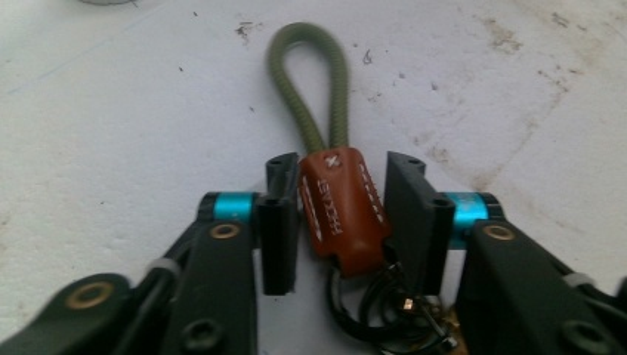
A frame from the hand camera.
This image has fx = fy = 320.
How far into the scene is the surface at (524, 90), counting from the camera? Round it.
5 in
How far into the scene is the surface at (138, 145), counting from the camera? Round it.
5 in
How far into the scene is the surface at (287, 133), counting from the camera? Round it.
5 in
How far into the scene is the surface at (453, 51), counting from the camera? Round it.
5 in
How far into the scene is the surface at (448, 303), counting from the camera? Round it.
3 in
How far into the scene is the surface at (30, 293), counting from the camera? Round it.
4 in
